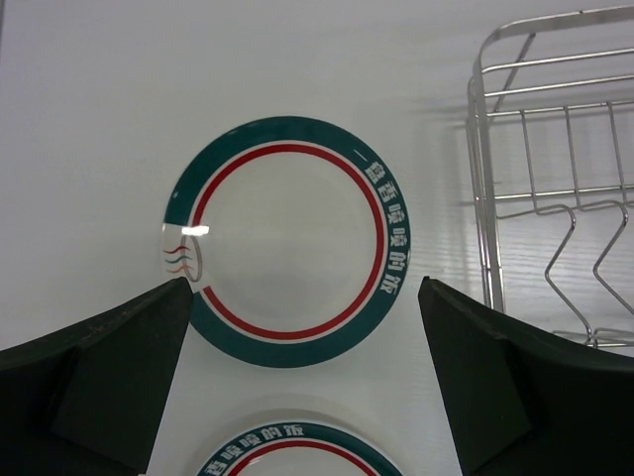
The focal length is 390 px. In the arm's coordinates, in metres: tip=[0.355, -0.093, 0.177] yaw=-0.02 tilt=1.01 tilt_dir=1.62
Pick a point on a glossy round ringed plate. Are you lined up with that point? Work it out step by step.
Glossy round ringed plate: at (287, 223)
Going straight down, the gripper lands at: (334, 289)
Gap right in the image: about -0.038 m
Gap up in the image: about 0.054 m
Image right, in the arm's axes = (cos(yaw), sin(yaw)) = (cos(-0.02), sin(-0.02)) = (1.000, -0.020)
Image up, in the arm's axes = (-sin(yaw), cos(yaw)) = (0.020, 1.000)
Move = gap right * image right + gap up * image up = -0.038 * (1.000, -0.020) + 0.054 * (0.020, 1.000) = (-0.037, 0.055) m
Target = tip + move = (0.355, -0.093) + (-0.037, 0.055) = (0.318, -0.038) m
Distance to move = sqrt((-0.037)^2 + 0.055^2) = 0.066 m
Lined up (within 0.02 m)? 0.066 >= 0.02, so no
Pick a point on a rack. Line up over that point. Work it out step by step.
Rack: at (567, 178)
Going straight down, the gripper lands at: (334, 289)
Gap right in the image: about 0.181 m
Gap up in the image: about 0.085 m
Image right, in the arm's axes = (cos(yaw), sin(yaw)) = (cos(-0.02), sin(-0.02)) = (1.000, -0.020)
Image up, in the arm's axes = (-sin(yaw), cos(yaw)) = (0.020, 1.000)
Move = gap right * image right + gap up * image up = 0.181 * (1.000, -0.020) + 0.085 * (0.020, 1.000) = (0.183, 0.081) m
Target = tip + move = (0.355, -0.093) + (0.183, 0.081) = (0.538, -0.012) m
Distance to move = sqrt(0.183^2 + 0.081^2) = 0.200 m
Lined up before the move (within 0.02 m)? 0.200 >= 0.02, so no
